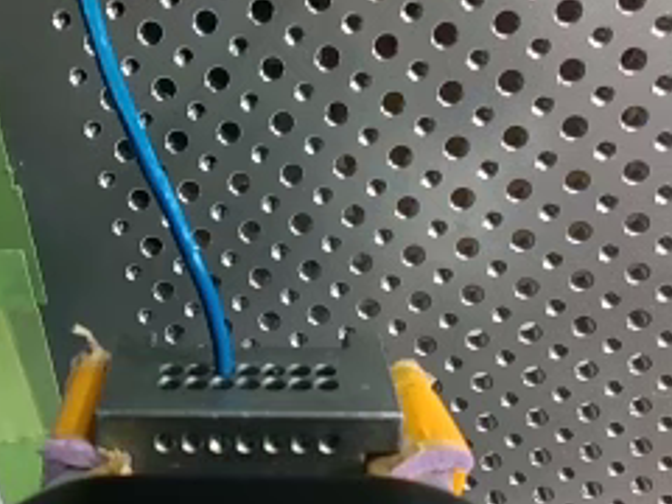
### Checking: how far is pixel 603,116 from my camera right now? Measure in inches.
11.9 in

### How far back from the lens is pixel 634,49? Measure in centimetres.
29.9 cm

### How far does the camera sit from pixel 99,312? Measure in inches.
13.2 in

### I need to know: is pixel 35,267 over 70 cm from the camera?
no

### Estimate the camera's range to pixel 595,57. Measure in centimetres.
29.5 cm

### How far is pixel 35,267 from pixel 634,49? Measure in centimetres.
23.3 cm

